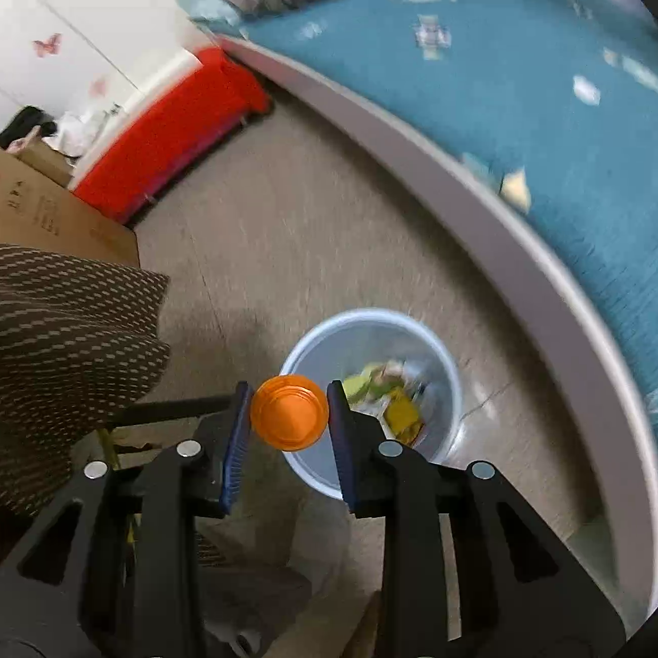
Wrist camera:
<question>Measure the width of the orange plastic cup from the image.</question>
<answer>around 29 mm</answer>
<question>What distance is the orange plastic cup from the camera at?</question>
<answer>around 111 mm</answer>
